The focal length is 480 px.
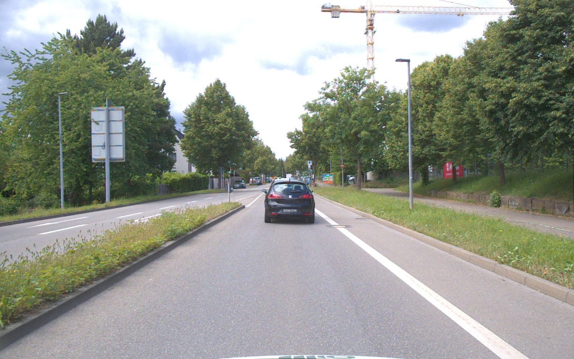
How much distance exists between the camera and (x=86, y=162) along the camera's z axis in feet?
119

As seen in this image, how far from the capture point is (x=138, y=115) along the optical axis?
38459 mm

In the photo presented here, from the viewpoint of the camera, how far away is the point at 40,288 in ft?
16.8

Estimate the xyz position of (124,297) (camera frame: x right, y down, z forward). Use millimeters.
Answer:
(-2153, 1488, 6233)

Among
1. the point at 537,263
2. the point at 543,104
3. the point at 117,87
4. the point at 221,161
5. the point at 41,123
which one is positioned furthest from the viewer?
the point at 221,161

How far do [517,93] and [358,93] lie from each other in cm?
2495

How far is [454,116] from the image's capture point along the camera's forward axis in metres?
29.4

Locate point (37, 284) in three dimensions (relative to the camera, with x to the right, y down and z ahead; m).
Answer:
(-2.71, 1.10, 5.15)

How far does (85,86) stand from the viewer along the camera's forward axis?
34.7 meters

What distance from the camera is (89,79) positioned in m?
34.0

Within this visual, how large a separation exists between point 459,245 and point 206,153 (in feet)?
167

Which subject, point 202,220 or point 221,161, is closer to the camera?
point 202,220

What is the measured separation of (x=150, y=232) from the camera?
10299 mm

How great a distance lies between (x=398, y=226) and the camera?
47.8 feet

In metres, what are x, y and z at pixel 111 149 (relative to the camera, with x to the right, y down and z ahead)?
(-12.04, -1.70, 32.15)

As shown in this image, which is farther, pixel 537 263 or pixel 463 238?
pixel 463 238

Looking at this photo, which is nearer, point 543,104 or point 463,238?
point 463,238

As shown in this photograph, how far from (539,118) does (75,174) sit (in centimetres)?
2901

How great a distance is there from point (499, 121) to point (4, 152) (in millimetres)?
54648

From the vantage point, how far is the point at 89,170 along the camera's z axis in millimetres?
36062

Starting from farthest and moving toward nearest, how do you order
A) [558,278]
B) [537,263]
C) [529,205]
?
[529,205] > [537,263] > [558,278]

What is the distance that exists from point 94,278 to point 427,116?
3367 centimetres

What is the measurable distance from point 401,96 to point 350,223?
29.0m
